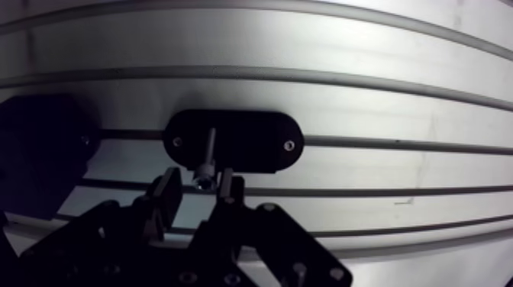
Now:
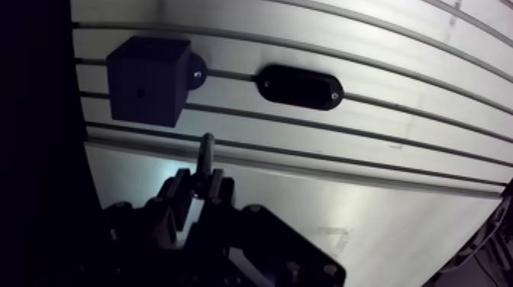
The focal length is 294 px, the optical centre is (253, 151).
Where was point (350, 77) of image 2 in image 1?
[311, 110]
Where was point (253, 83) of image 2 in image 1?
[161, 143]
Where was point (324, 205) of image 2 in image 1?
out of view
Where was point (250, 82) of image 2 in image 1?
[157, 141]
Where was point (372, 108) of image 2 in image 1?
[359, 152]
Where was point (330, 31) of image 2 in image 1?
[263, 39]
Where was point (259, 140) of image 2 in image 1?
[195, 220]
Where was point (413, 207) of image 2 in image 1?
[436, 273]
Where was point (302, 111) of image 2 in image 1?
[247, 175]
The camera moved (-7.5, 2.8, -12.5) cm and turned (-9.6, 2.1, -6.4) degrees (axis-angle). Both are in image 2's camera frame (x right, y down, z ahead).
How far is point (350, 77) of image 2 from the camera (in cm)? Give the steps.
Same point in image 1: (311, 110)
Lens distortion: too large to triangulate
Estimated depth ≈ 33.3 cm
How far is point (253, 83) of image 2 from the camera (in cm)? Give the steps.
Same point in image 1: (161, 143)
Lens distortion: small
Corrected for the turn = (161, 143) rotated by (9.6, -2.1, 6.4) degrees = (151, 81)
Parallax in x = 151 - 253 = -102 px
Pixels from centre = 151 - 253 = -102 px
Depth = (focal length · move right - pixels from centre · move ahead) / parallax = (294 · (-7.5) - (-102) · (-12.5)) / (-102) = (-2205 - 1275) / (-102) = -3480 / (-102) = 34.1 cm
